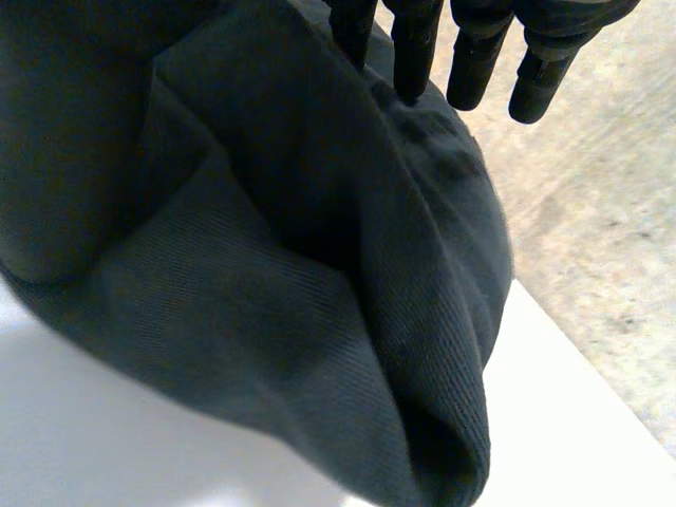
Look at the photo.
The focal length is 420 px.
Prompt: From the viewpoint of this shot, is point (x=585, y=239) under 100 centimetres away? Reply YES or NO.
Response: YES

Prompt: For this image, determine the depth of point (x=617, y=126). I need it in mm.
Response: about 586 millimetres

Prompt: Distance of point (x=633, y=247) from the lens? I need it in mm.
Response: about 561 millimetres

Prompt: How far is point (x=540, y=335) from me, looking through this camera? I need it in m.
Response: about 0.456 metres

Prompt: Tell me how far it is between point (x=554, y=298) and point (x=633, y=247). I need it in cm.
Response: about 12.2 centimetres

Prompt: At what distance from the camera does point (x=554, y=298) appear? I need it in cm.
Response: about 61.2 centimetres

